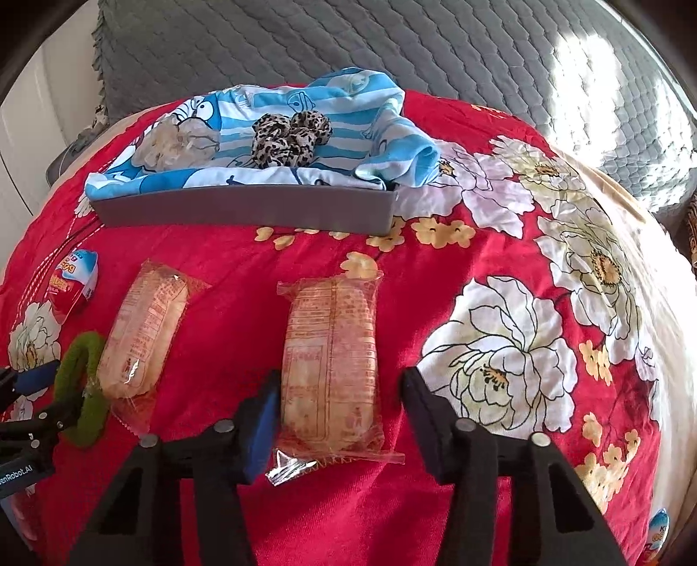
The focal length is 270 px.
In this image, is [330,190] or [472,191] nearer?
[330,190]

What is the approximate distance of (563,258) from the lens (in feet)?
0.504

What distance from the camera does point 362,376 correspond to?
97mm

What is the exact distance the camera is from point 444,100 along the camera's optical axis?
30.0 centimetres

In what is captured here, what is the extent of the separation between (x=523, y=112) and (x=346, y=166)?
480mm

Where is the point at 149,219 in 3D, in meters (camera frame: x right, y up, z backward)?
(-0.162, 0.072, -0.172)

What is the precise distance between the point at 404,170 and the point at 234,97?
0.962 ft

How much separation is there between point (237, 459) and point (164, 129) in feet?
0.980

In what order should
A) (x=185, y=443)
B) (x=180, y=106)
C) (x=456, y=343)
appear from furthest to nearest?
(x=180, y=106), (x=456, y=343), (x=185, y=443)

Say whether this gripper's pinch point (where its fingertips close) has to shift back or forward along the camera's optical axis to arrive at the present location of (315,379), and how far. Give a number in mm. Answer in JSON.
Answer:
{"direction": "back", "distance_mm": 32}

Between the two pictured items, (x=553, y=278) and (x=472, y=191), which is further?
(x=472, y=191)

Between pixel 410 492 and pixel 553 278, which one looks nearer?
pixel 410 492

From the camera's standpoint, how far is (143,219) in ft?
0.564

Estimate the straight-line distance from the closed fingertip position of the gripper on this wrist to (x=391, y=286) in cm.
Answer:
5.4

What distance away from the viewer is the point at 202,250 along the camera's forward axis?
16.1 cm

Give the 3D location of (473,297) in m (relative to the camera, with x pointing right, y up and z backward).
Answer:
(0.071, 0.004, -0.137)

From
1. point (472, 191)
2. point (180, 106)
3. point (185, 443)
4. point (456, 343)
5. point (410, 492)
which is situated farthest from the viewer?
point (180, 106)

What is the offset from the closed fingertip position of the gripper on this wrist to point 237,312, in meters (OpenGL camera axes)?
(-0.058, 0.033, -0.007)

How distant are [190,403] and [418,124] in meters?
0.339

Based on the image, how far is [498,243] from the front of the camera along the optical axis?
6.19 inches

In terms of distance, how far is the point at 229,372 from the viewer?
0.120 metres

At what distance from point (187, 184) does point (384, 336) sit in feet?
0.540

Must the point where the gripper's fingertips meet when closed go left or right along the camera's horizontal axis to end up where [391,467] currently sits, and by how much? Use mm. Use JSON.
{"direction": "right", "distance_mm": 19}

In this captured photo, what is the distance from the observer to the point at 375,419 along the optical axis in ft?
0.314

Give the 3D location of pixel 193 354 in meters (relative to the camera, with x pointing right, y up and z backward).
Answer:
(-0.079, -0.025, -0.124)

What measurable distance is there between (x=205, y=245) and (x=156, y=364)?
8.7 centimetres

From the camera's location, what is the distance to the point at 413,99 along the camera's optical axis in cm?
29.5
